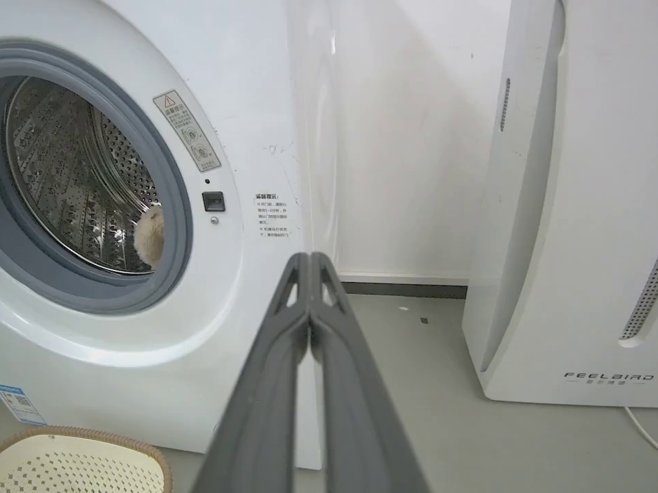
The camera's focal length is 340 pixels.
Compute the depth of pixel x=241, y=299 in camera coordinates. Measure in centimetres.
It's about 38.4 centimetres away.
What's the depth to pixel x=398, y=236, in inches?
35.5 inches, roughly.
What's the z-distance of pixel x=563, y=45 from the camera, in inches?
Its depth is about 15.5 inches.
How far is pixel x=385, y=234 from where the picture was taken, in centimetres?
About 90.6 centimetres from the camera.
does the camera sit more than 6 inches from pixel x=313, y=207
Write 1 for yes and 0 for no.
1
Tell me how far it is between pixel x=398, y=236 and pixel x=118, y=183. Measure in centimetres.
Close to 67.2 centimetres.
